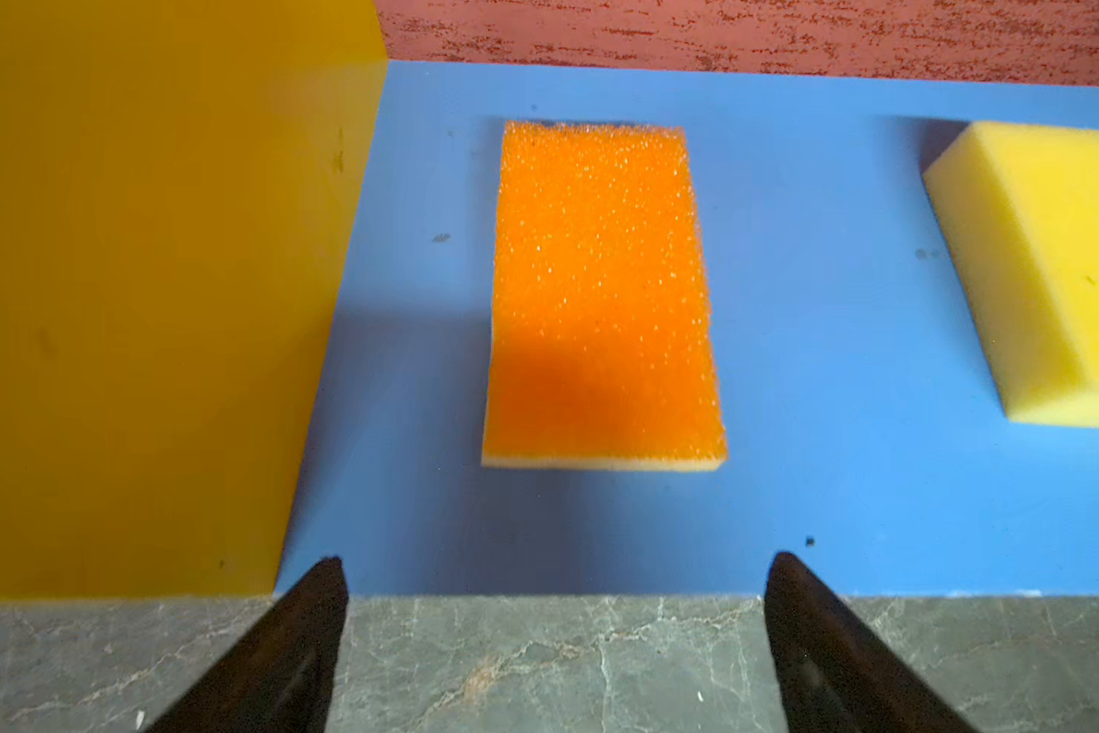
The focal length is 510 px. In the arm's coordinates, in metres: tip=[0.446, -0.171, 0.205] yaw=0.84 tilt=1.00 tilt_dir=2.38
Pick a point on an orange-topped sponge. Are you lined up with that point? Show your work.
Orange-topped sponge: at (602, 360)
Spot straight below the gripper: (541, 596)
Offset right in the picture ≈ 0.017 m
Offset up in the picture ≈ 0.057 m
Picture right, in the arm's axes = (cos(yaw), sin(yaw)) = (cos(0.84), sin(0.84)) = (0.667, 0.745)
Picture up, in the arm's axes = (-sin(yaw), cos(yaw)) = (-0.745, 0.667)
Move = offset right × picture right + offset up × picture up = 0.017 × (0.667, 0.745) + 0.057 × (-0.745, 0.667) = (-0.031, 0.051) m
Goal = tip + move = (0.446, -0.171) + (-0.031, 0.051) = (0.415, -0.120) m
Distance to move = √((-0.031)² + 0.051²) = 0.060 m
Lined up (within 0.02 m)? 0.060 ≥ 0.02, so no
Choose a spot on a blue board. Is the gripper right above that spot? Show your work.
Blue board: at (941, 500)
Spot straight below the gripper: (541, 596)
Offset right in the picture ≈ 0.122 m
Offset up in the picture ≈ 0.024 m
Picture right, in the arm's axes = (cos(yaw), sin(yaw)) = (cos(0.84), sin(0.84)) = (0.667, 0.745)
Picture up, in the arm's axes = (-sin(yaw), cos(yaw)) = (-0.745, 0.667)
Move = offset right × picture right + offset up × picture up = 0.122 × (0.667, 0.745) + 0.024 × (-0.745, 0.667) = (0.063, 0.107) m
Goal = tip + move = (0.446, -0.171) + (0.063, 0.107) = (0.509, -0.064) m
Distance to move = √(0.063² + 0.107²) = 0.124 m
Lined up (within 0.02 m)? 0.124 ≥ 0.02, so no
